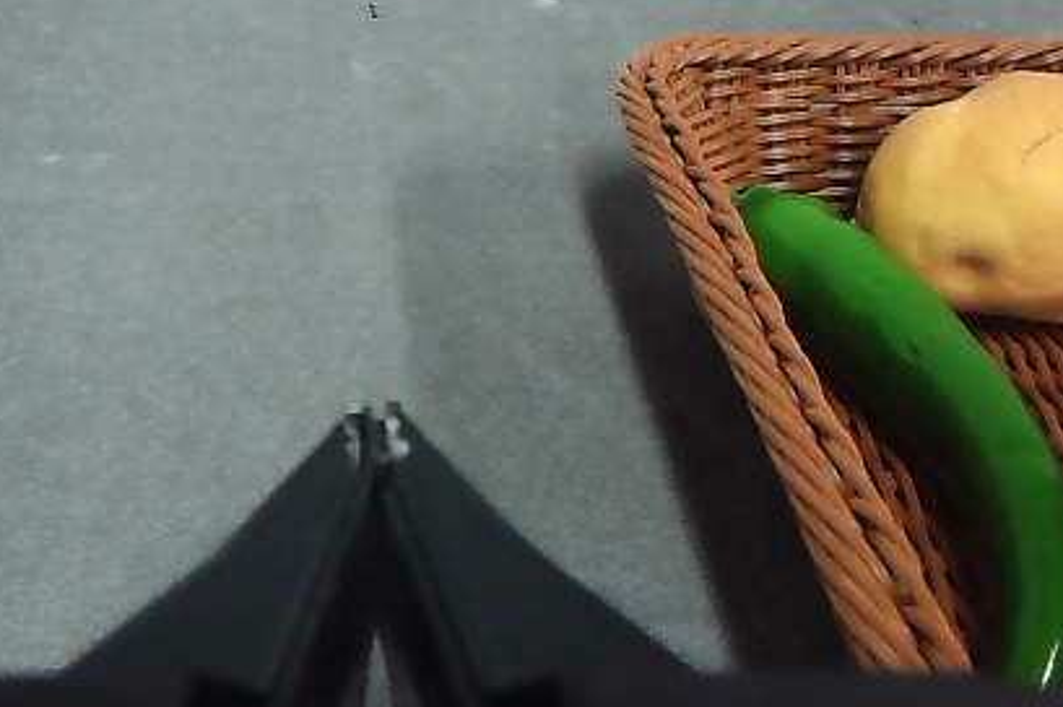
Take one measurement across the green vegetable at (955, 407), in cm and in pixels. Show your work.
Real size ~ 2.9 cm
Endpoints: (893, 443), (1009, 378)
Size in the image = sqrt((1009 - 893)**2 + (443 - 378)**2) = 133 px
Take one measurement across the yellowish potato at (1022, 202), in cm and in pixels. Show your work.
Real size ~ 6.3 cm
Endpoints: (1022, 74), (1022, 315)
Size in the image = 315 - 74 = 241 px
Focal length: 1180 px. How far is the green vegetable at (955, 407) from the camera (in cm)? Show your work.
Distance = focal length * real size / size in the image = 1180 * 2.9 / 133 = 25.7 cm
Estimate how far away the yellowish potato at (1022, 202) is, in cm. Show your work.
Distance = focal length * real size / size in the image = 1180 * 6.3 / 241 = 30.8 cm
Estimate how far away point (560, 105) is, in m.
0.438
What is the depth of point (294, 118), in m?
0.425
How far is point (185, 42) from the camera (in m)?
0.471
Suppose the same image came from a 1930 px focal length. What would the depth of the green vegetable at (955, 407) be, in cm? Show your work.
Distance = focal length * real size / size in the image = 1930 * 2.9 / 133 = 42.1 cm
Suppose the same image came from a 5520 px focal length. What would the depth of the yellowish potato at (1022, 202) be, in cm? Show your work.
Distance = focal length * real size / size in the image = 5520 * 6.3 / 241 = 144.3 cm
